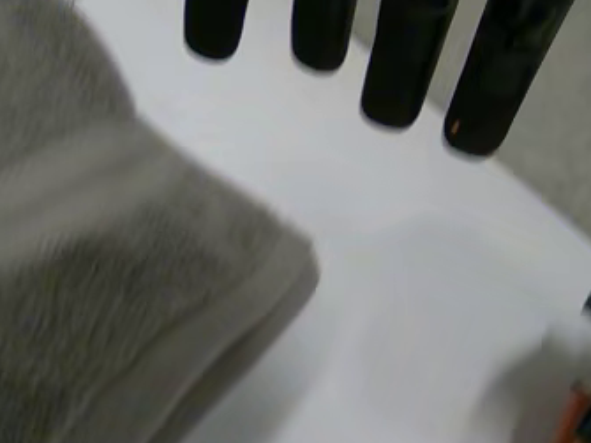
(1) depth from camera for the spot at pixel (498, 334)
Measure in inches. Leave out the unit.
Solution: 15.4
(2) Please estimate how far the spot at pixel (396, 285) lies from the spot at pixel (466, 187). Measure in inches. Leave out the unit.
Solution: 7.9
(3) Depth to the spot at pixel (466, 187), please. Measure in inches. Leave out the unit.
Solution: 21.3
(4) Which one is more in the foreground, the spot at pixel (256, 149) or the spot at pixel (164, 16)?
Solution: spot at pixel (256, 149)
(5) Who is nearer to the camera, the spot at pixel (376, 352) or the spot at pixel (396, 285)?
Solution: spot at pixel (376, 352)
